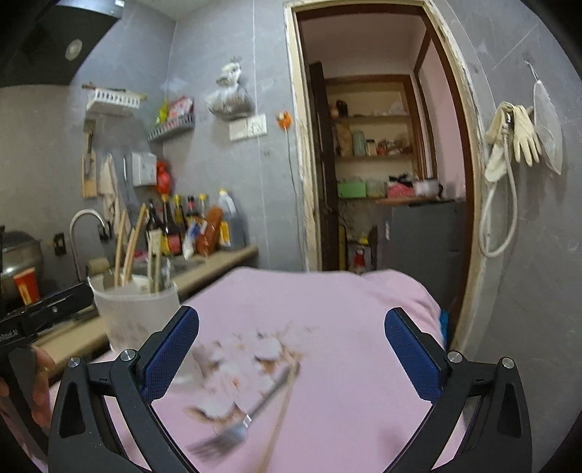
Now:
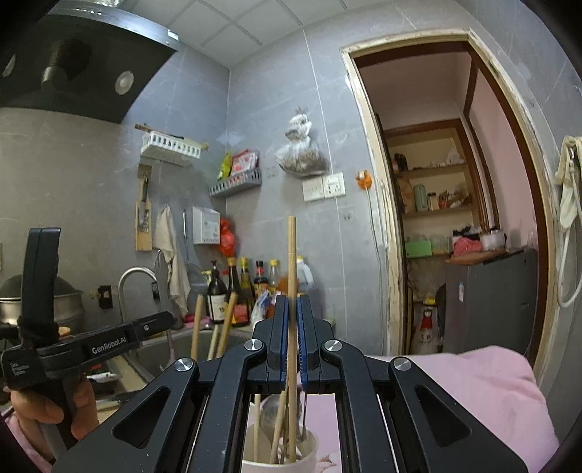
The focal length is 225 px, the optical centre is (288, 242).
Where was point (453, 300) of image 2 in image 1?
[382, 239]
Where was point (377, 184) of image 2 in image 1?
[296, 124]
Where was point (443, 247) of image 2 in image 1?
[378, 191]
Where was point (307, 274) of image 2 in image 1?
[229, 205]
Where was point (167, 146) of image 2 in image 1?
[110, 100]
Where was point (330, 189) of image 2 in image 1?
[253, 129]
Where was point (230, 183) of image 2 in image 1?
[165, 128]
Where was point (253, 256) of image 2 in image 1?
[186, 193]
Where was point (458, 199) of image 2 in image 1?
[397, 148]
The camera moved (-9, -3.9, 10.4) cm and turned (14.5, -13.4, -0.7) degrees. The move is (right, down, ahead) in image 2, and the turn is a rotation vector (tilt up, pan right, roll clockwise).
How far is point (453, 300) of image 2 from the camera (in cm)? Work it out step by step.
Same point in image 1: (382, 239)
Lens distortion: too large to triangulate
Estimated depth ≈ 105.1 cm
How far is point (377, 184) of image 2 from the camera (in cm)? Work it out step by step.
Same point in image 1: (296, 124)
Lens distortion: too large to triangulate
Estimated depth ≈ 74.2 cm
